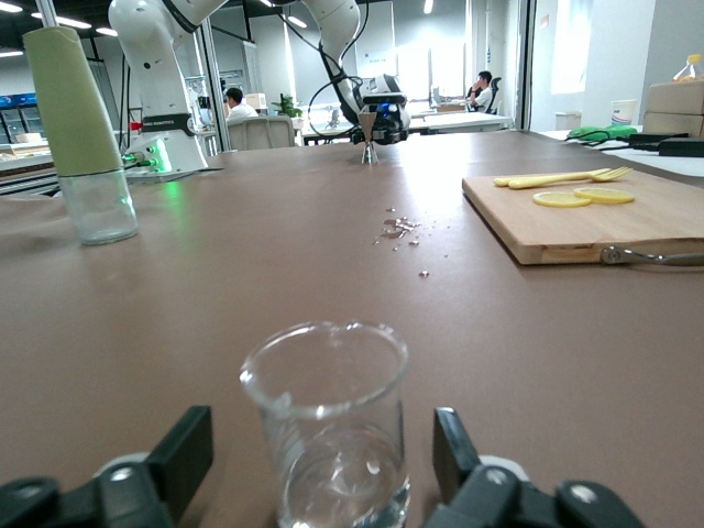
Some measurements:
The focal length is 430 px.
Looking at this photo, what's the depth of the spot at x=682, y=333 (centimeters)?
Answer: 22.9 centimeters
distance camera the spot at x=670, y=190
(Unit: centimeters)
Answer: 46.4 centimeters
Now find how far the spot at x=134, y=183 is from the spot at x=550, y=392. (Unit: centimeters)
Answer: 108.8 centimeters
